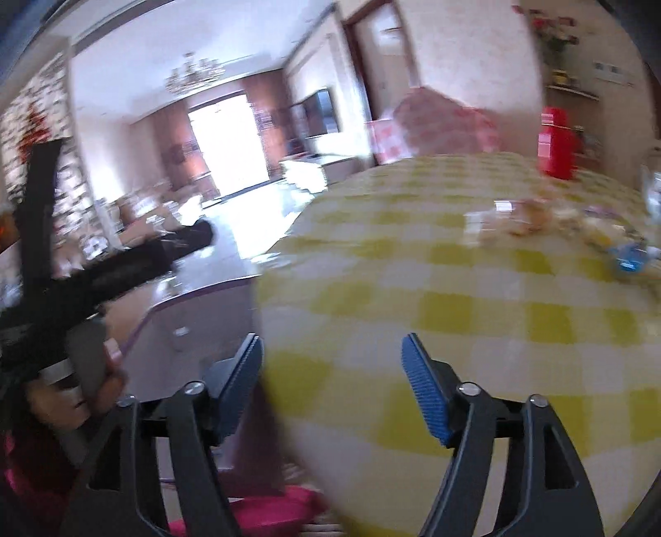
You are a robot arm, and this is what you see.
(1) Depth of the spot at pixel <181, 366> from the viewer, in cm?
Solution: approx. 39.5 cm
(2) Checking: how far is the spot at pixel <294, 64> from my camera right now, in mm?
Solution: approx. 3397 mm
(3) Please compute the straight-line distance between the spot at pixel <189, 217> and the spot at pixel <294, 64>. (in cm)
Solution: approx. 329.9 cm
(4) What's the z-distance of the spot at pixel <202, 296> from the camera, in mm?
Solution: approx. 402 mm
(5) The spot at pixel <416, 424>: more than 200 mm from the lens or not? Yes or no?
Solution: no
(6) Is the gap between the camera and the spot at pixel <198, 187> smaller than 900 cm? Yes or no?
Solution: yes
